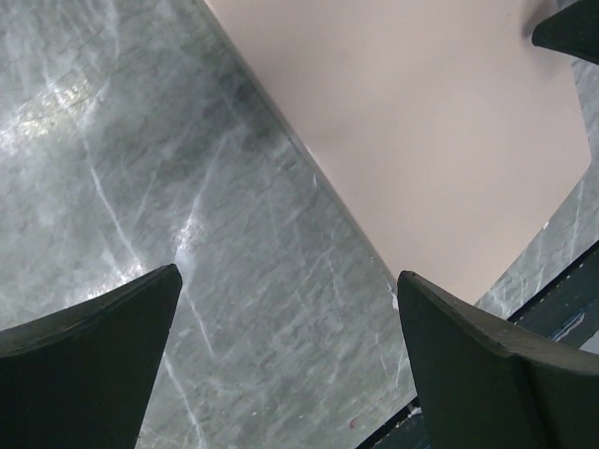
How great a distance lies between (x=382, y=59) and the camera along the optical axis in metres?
0.244

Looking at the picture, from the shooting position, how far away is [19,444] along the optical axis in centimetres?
7.0

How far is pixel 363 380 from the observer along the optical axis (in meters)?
0.343

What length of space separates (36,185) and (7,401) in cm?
17.6

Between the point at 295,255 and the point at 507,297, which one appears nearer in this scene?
the point at 295,255

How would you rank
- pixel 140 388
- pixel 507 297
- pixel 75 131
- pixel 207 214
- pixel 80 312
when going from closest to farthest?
pixel 80 312 → pixel 140 388 → pixel 75 131 → pixel 207 214 → pixel 507 297

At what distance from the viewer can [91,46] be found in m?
0.198

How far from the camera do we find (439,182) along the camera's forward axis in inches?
11.45

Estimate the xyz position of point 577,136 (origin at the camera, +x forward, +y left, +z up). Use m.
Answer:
(0.349, -0.253, 0.080)

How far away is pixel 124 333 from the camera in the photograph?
10.5 centimetres

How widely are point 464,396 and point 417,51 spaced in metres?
0.229

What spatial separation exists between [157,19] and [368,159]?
148 mm

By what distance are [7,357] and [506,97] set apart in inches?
13.20

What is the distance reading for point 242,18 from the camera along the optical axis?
0.208 m

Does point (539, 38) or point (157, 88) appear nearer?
point (157, 88)

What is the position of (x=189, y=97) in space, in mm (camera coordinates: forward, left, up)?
(223, 63, 73)

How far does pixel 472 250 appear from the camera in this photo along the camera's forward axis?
1.077ft

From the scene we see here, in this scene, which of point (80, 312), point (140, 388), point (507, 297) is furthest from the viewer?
point (507, 297)

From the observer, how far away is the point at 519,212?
1.115 feet

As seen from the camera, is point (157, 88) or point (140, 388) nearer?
point (140, 388)

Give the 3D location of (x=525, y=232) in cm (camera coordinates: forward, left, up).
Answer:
(35.2, -20.7, -0.8)

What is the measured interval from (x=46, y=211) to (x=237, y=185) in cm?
10.7

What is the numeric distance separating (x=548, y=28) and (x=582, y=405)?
0.945 feet
